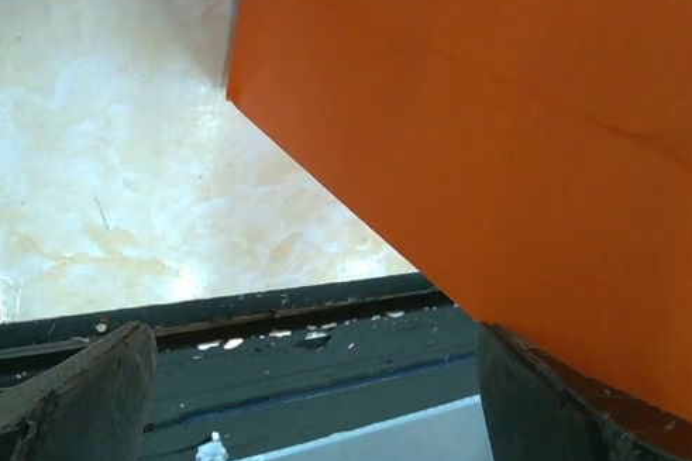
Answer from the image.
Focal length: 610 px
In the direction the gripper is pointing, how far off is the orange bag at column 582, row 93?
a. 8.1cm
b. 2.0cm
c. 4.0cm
b. 2.0cm
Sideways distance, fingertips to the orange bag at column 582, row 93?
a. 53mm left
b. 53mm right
b. 53mm right
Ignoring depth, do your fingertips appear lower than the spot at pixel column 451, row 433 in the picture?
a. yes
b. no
b. no
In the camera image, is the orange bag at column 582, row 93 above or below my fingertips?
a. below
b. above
b. above
